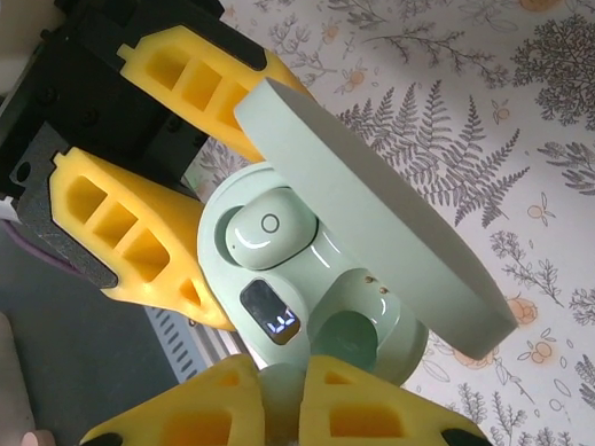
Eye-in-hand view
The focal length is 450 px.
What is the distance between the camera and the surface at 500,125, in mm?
Approximately 321 mm.
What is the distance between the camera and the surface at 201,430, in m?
Approximately 0.073 m.
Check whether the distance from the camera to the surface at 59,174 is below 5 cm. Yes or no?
No.
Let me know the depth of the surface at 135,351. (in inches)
Approximately 19.0 in.
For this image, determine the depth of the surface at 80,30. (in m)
Approximately 0.118 m.
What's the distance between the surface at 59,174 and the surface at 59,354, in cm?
Approximately 53.0 cm.
